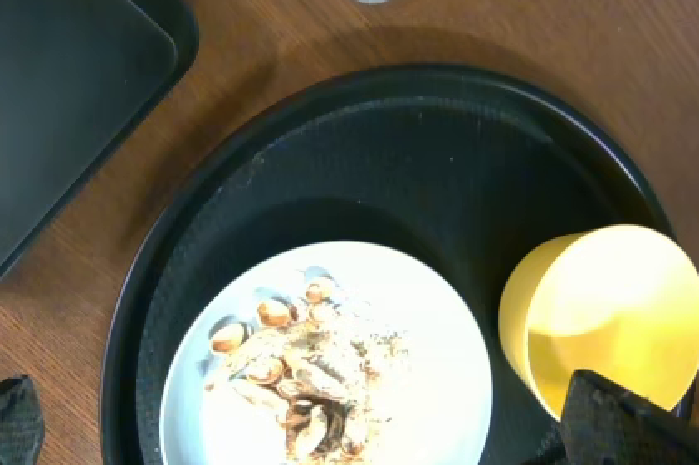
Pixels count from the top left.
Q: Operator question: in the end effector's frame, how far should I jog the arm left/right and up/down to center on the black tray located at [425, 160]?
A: 7.0 centimetres right, then 4.0 centimetres down
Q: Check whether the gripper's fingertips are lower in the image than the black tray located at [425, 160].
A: Yes
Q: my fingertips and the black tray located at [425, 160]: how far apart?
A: Approx. 24.1 centimetres
